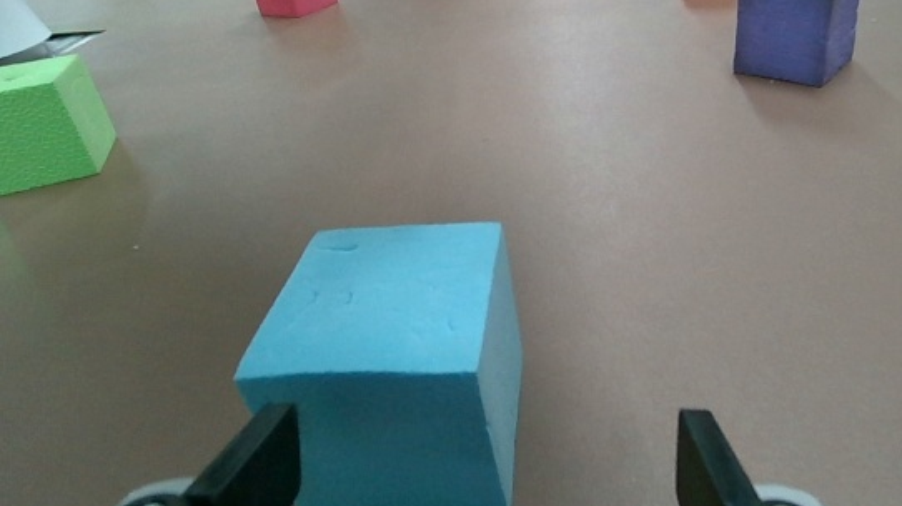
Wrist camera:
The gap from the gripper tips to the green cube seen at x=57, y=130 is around 35.8 centimetres.
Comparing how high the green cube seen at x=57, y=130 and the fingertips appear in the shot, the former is higher.
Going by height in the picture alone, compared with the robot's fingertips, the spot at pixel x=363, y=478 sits lower.
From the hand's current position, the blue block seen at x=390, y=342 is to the left.
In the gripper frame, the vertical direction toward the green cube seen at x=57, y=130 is up.
